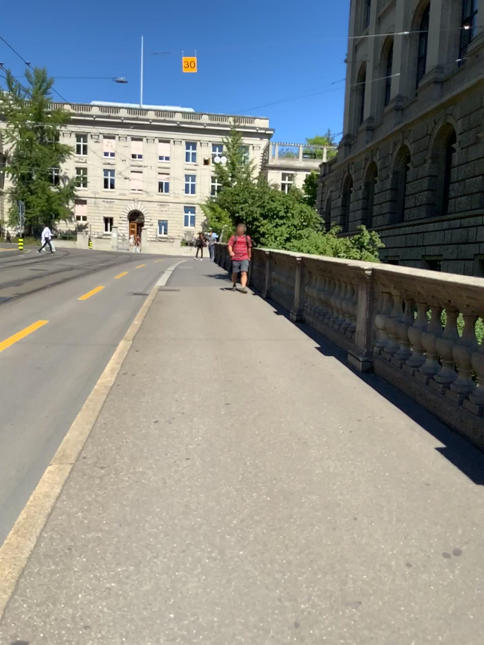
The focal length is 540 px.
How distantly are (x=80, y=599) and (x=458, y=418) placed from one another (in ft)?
8.87

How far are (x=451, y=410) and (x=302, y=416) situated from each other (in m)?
1.06

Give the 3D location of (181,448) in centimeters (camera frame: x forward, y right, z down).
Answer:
(338, -39, 81)

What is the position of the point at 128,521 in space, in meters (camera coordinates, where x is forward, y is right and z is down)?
(2.55, -0.55, 0.96)

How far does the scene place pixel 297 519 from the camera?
2.61 metres

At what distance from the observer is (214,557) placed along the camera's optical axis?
7.52ft

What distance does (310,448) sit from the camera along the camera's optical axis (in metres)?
3.44

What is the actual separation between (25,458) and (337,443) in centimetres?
200

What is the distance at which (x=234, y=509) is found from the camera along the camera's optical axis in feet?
8.85

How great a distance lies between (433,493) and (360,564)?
0.78 meters

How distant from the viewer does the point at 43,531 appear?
2463 mm

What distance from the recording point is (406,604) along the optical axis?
201 centimetres

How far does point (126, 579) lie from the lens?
2129mm

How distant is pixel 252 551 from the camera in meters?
2.34

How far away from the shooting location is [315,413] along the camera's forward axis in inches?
160

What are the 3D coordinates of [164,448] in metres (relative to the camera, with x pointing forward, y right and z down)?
(3.36, -0.50, 0.80)
